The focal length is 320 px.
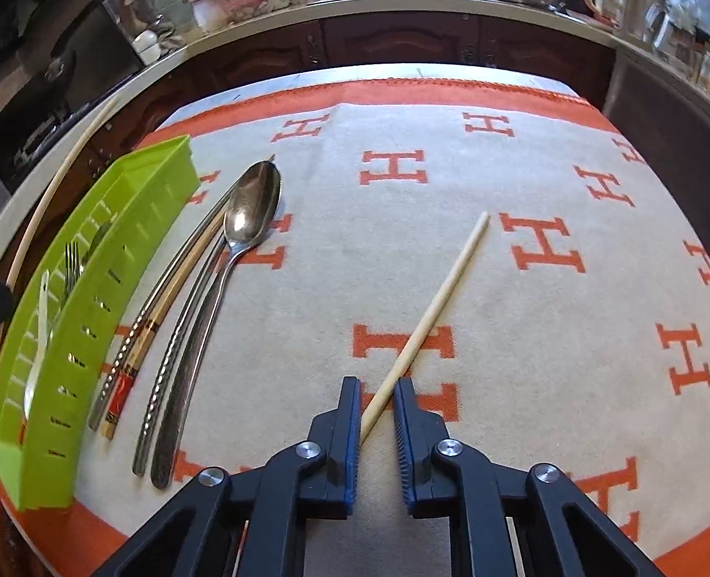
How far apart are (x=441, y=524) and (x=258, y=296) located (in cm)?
14.0

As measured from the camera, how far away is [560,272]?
0.482ft

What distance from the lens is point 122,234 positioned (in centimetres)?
16.8

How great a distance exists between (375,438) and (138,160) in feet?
1.03

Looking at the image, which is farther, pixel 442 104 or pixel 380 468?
pixel 442 104

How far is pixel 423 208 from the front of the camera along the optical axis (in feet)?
0.61

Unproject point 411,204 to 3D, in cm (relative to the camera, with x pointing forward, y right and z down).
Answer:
(18.9, 3.4, -5.3)

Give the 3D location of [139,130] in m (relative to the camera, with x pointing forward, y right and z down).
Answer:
(0.490, -0.461, -0.345)

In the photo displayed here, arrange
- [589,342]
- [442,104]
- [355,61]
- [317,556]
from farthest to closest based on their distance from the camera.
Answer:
[355,61] → [442,104] → [589,342] → [317,556]

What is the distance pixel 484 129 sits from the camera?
9.38 inches

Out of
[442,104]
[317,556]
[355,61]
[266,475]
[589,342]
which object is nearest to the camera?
[266,475]

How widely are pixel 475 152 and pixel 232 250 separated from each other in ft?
0.62

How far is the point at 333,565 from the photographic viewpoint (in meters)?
0.09

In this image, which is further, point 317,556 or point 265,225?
point 265,225

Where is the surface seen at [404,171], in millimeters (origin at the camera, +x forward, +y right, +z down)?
(210, 34, -83)

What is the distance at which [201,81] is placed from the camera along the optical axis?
2.100ft

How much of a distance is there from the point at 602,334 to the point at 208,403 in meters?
0.20

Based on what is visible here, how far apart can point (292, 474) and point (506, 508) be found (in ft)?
0.18

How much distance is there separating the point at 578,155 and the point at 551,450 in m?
0.25

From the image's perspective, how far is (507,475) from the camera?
6.6cm

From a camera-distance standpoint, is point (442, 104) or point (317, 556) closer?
point (317, 556)

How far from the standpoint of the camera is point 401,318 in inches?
5.72

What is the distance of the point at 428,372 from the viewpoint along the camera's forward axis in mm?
129
